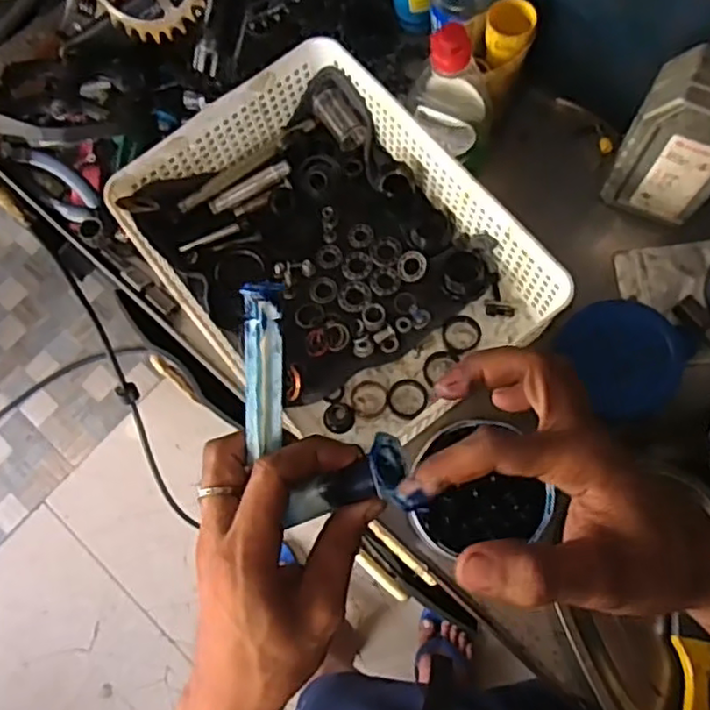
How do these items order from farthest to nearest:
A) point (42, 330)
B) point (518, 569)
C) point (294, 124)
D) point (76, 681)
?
point (42, 330)
point (76, 681)
point (294, 124)
point (518, 569)

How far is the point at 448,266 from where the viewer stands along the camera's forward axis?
0.590 meters

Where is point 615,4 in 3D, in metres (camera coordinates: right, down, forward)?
(0.208, -0.278, 0.538)

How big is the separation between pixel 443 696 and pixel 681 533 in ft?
1.299

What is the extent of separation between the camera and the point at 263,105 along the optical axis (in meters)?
0.611

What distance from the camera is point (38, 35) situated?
0.668m

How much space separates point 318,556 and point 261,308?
0.124 m

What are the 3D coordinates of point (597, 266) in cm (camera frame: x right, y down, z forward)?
(22.1, -8.0, 60.3)

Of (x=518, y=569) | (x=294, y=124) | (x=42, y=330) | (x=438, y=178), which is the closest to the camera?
(x=518, y=569)

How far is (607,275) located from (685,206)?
0.273ft

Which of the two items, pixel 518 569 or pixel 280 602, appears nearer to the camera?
pixel 518 569

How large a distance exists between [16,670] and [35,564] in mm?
213

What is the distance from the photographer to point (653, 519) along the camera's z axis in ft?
0.909

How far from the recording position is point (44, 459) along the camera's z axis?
147.2cm

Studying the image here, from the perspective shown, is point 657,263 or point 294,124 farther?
point 294,124

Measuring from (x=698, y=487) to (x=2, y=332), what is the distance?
1529mm

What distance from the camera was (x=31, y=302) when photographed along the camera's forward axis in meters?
1.584

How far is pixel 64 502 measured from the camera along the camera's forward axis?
1.453 metres

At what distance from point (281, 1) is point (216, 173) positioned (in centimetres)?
17.3

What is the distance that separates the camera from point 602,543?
276 millimetres

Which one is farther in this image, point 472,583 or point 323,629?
point 323,629

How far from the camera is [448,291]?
59.1 centimetres

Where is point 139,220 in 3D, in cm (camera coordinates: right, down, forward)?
(-19.1, -11.9, 60.1)
